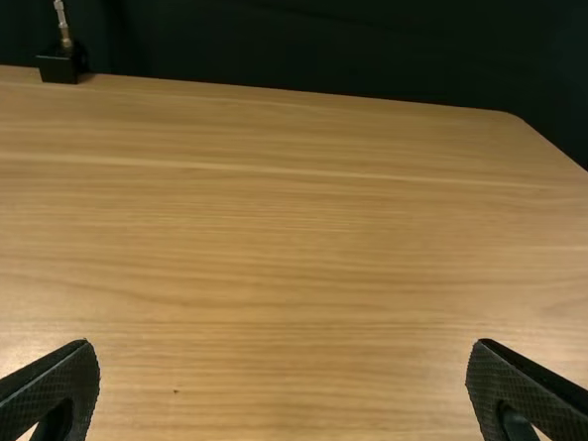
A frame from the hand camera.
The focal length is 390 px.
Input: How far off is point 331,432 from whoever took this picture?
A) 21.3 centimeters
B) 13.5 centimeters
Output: A)
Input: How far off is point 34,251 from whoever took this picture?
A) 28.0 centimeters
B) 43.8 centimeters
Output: A)
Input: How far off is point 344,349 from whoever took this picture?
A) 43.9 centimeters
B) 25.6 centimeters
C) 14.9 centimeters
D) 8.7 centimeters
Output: B)
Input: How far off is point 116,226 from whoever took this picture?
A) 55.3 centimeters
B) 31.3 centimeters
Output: B)
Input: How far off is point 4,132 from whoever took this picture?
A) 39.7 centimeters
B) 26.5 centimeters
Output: A)
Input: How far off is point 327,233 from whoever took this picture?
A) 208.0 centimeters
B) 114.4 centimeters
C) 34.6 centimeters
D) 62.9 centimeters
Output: C)
